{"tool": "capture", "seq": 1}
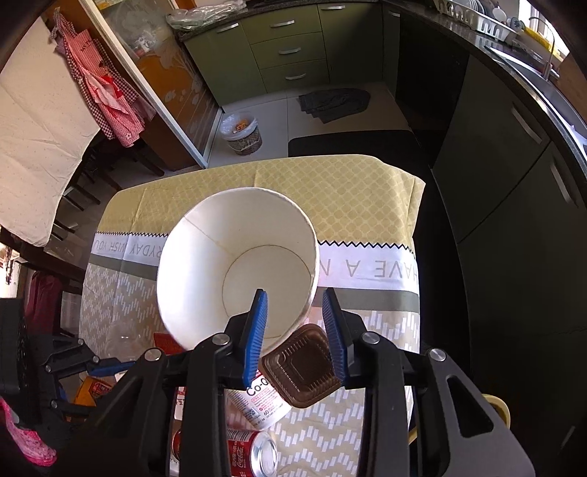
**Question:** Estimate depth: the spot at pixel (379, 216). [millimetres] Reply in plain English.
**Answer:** It's about 253 millimeters away.

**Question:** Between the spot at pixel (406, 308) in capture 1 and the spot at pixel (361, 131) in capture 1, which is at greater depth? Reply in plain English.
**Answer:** That's the spot at pixel (361, 131) in capture 1.

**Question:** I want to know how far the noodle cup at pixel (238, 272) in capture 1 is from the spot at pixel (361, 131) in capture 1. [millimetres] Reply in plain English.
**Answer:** Straight line: 1315 millimeters.

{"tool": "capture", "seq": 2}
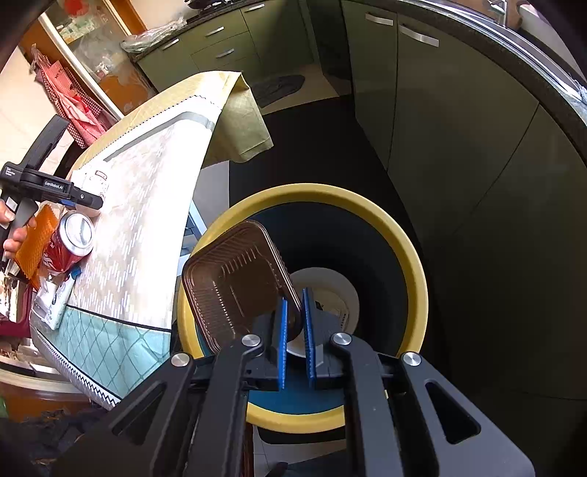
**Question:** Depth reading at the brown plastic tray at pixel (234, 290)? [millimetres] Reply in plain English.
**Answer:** Depth: 131 millimeters.

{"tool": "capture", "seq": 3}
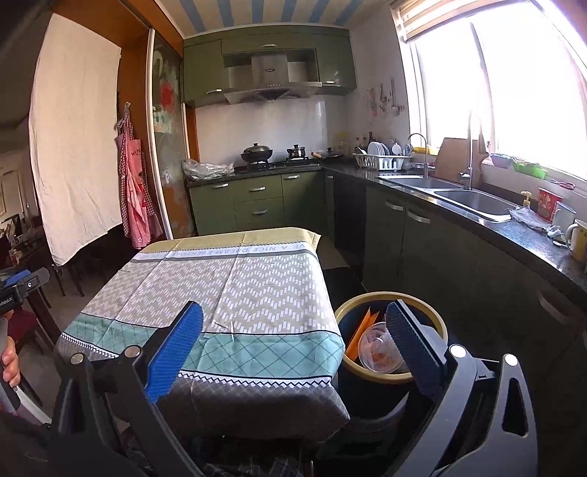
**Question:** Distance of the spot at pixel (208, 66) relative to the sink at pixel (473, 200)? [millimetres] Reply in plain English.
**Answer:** Best guess: 2428 millimeters.

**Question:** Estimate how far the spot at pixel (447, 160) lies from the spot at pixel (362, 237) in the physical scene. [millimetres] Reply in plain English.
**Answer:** approx 751 millimeters

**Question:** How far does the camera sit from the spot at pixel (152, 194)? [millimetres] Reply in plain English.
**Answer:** I'd estimate 1375 millimeters.

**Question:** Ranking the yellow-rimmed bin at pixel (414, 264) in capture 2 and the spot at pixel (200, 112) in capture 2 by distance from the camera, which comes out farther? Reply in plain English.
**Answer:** The spot at pixel (200, 112) in capture 2 is farther.

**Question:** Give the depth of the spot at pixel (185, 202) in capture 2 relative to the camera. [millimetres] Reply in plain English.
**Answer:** Somewhere near 224 millimeters.

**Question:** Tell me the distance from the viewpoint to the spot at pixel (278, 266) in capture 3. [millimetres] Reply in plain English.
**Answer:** Roughly 531 millimeters.

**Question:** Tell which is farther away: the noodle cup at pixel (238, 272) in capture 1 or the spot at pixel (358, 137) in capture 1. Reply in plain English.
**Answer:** The spot at pixel (358, 137) in capture 1 is the farther one.

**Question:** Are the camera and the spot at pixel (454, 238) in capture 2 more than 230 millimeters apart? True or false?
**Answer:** True

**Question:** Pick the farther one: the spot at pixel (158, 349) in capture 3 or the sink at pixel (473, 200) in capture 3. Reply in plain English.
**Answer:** The sink at pixel (473, 200) in capture 3 is deeper.

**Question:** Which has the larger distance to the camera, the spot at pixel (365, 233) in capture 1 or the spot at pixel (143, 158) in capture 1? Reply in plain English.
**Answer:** That would be the spot at pixel (143, 158) in capture 1.

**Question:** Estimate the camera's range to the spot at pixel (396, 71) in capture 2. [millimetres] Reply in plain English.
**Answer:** It's roughly 443 millimeters from the lens.

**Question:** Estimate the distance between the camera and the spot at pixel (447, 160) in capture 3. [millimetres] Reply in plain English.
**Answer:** Roughly 1066 millimeters.

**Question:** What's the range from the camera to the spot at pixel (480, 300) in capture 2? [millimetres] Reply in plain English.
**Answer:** Around 380 millimeters.

